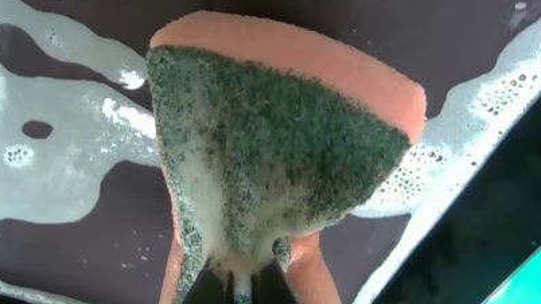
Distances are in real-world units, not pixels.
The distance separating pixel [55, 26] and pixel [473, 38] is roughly 127 mm.
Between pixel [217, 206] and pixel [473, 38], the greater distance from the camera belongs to pixel [473, 38].
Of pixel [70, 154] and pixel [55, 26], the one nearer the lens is pixel [55, 26].
